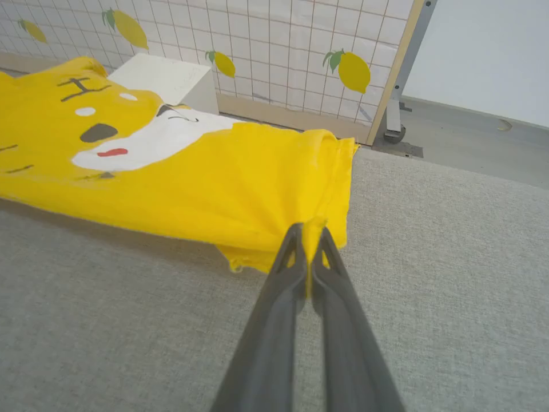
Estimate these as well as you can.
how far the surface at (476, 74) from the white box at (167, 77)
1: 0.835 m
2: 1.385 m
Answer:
1
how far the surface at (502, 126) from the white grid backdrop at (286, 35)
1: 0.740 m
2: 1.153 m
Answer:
1
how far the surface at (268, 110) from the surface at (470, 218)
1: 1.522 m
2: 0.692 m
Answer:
2
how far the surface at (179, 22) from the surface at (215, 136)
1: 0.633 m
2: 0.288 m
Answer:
1
